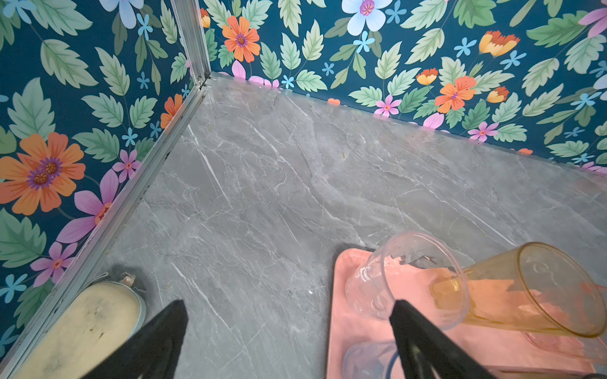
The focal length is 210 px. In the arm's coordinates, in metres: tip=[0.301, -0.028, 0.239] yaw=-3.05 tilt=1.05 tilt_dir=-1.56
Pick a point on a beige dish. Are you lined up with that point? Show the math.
Beige dish: pixel (82, 327)
Going straight down, the gripper lands at: (271, 329)
Gap right in the image ~ -0.199 m
Gap up in the image ~ -0.001 m
Image right, in the arm's axes = (cos(yaw), sin(yaw)) = (cos(-3.05), sin(-3.05)) = (-0.996, -0.091)
Image up, in the arm's axes = (-sin(yaw), cos(yaw)) = (0.091, -0.996)
Move = gap right * image right + gap up * image up = -0.199 * (-0.996, -0.091) + (-0.001) * (0.091, -0.996) = (0.198, 0.019) m
New position = tip + move = (0.301, -0.028) + (0.198, 0.019) = (0.499, -0.009) m
Distance to move = sqrt(0.198**2 + 0.019**2) = 0.199 m
Lined up (within 0.02 m)? 0.199 >= 0.02, so no
